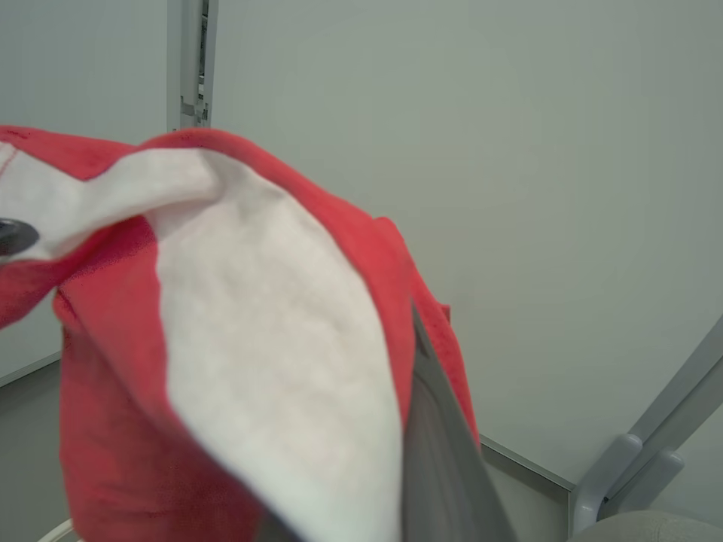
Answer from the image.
The spot at 666,30 closer than the spot at 410,166? Reply YES or NO. YES
The spot at 45,155 is it farther from camera than the spot at 626,109? Reply YES or NO. NO
Not the pixel distance, the real one: how far is the spot at 410,166 from the spot at 34,53 in m? 0.539
